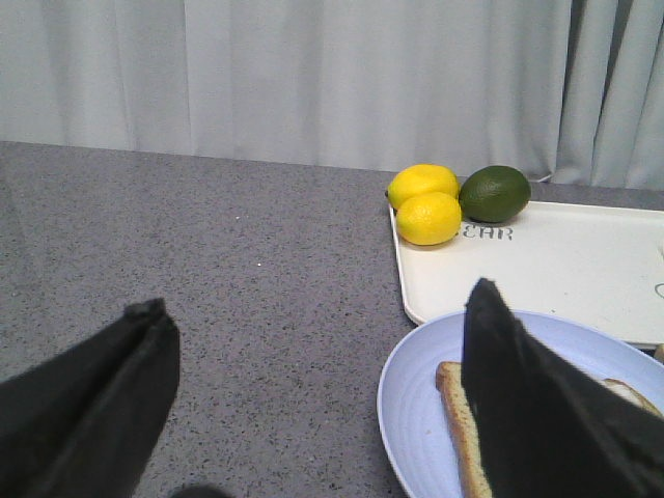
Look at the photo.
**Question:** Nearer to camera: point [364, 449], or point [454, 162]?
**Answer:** Pretty sure it's point [364, 449].

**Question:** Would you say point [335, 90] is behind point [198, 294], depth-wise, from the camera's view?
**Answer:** yes

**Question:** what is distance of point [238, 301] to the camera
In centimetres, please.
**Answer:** Looks like 45.1 cm.

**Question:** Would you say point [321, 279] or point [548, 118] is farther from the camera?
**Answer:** The farther one is point [548, 118].

